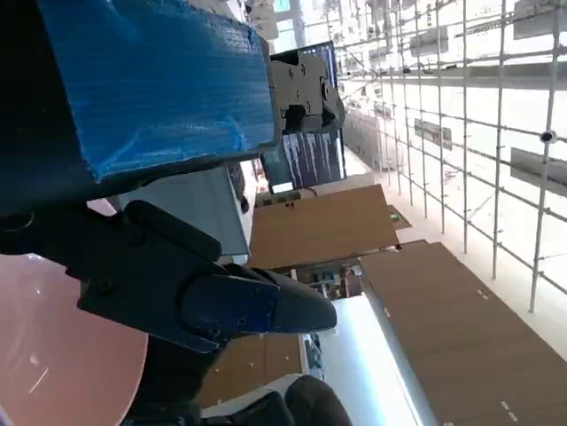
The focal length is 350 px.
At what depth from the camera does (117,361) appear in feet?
1.02

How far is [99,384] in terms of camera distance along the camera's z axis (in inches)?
11.46

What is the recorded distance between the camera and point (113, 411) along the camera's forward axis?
275 mm

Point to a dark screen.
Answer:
[306, 160]

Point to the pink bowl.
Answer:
(62, 356)

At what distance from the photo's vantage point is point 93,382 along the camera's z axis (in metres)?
0.29

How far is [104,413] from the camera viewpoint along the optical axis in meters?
0.27
